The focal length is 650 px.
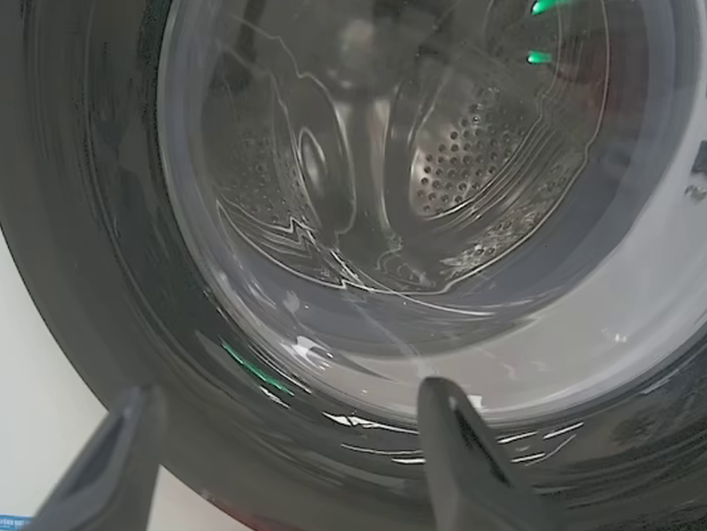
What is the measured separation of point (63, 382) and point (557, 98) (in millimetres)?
351

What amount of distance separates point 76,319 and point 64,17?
0.515 feet

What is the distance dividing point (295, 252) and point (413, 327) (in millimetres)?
97

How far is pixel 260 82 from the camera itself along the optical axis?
0.37 meters

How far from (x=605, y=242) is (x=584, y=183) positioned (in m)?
0.04

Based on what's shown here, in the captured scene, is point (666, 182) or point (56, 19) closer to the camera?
point (56, 19)

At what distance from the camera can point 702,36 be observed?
14.78 inches

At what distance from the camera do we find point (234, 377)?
1.285ft

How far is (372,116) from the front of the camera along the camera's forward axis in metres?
0.40

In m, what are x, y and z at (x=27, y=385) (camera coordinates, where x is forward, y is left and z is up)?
(0.406, 0.210, -0.078)

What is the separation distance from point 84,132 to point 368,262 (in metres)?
0.19

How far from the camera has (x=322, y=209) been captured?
0.42 m

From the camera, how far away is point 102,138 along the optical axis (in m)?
0.33

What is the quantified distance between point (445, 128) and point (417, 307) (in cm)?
12.0

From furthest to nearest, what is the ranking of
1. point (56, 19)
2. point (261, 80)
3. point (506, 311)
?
point (506, 311) > point (261, 80) > point (56, 19)

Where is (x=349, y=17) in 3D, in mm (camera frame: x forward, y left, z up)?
(363, 3, 134)

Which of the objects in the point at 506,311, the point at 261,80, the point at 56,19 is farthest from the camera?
the point at 506,311

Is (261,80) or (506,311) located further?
(506,311)

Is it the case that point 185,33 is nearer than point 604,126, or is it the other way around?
point 185,33

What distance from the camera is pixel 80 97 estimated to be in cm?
31.5

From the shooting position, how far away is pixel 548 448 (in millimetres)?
415

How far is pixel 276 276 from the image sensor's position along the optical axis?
0.41 metres

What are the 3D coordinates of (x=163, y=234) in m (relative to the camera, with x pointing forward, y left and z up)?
(0.362, 0.107, 0.017)
